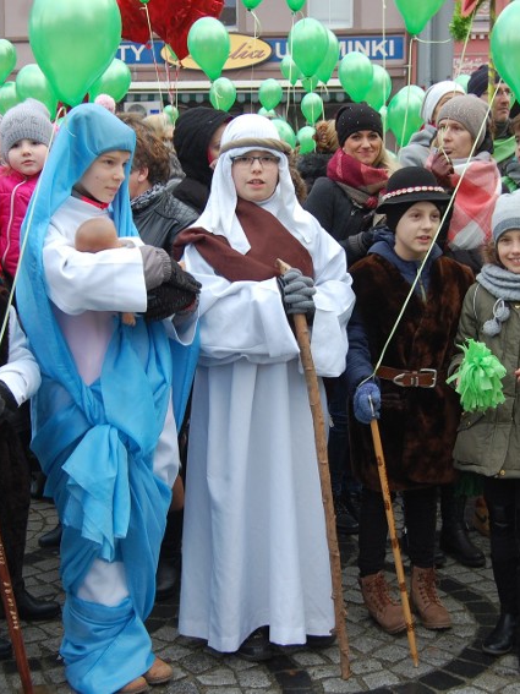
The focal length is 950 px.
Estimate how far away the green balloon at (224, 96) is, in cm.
960.9
